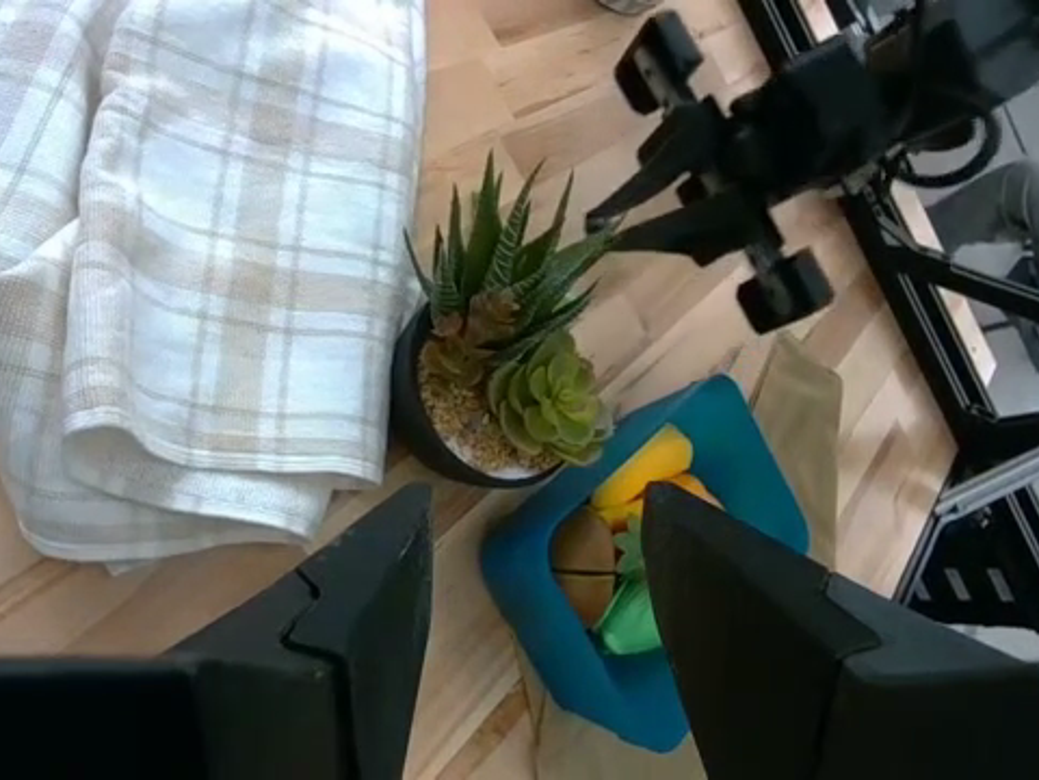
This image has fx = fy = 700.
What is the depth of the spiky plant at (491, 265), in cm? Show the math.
True size ≈ 6.5 cm
Edge pixels: (449, 220), (552, 330)
Size in pixels = √((552 − 449)² + (330 − 220)²) = 151 px
Distance from the camera = focal length × true size ÷ size in pixels = 700 × 6.5 ÷ 151 = 30.1 cm
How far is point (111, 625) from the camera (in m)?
0.269
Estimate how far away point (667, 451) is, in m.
0.428
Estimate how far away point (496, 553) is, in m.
0.355
